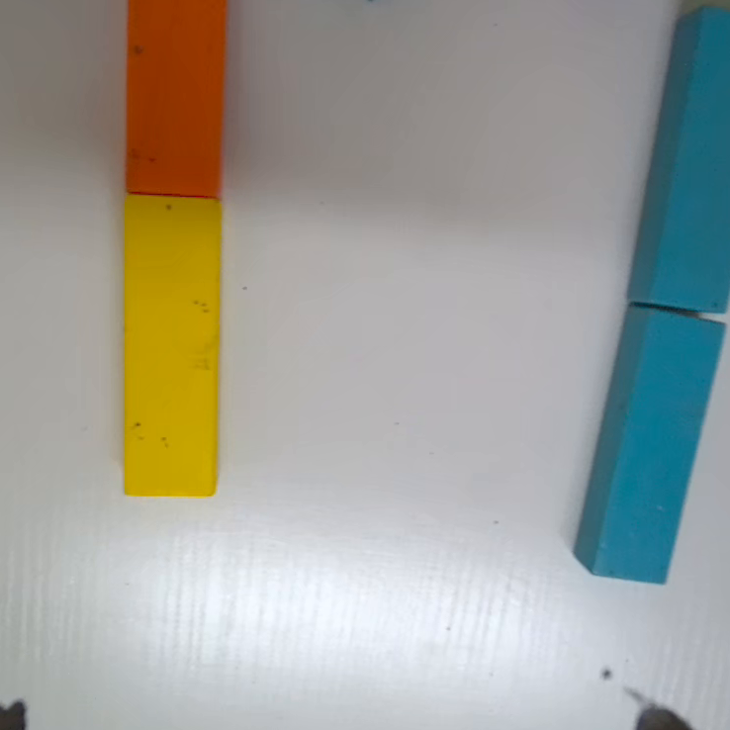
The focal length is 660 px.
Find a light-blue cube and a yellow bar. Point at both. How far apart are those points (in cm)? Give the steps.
Light-blue cube: pixel (722, 62), depth ≈ 21.5 cm
Yellow bar: pixel (168, 224), depth ≈ 20.6 cm
Gap across the image ≈ 18.5 cm
Depth gap = 21.5 - 20.6 = 0.9 cm
Distance = √(gap across the image² + depth gap²) = √(18.5² + 0.9²) = 18.5 cm
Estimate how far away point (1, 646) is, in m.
0.233
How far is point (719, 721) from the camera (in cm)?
26.3
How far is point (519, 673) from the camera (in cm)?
25.2
